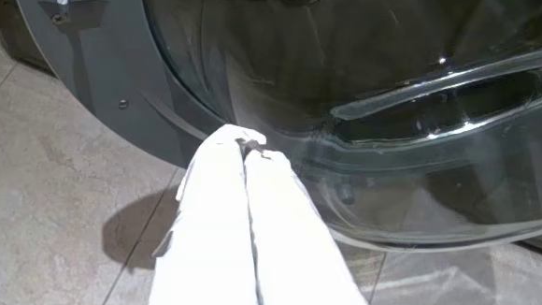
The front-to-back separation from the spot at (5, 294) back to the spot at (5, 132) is 134 millimeters.
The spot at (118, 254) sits 828 millimeters from the camera.
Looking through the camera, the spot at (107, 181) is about 888 millimeters away.
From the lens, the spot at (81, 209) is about 856 millimeters away.
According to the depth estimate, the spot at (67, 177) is 880 millimeters from the camera.
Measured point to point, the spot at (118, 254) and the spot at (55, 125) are 244 millimeters apart.
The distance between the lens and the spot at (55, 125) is 925 millimeters.
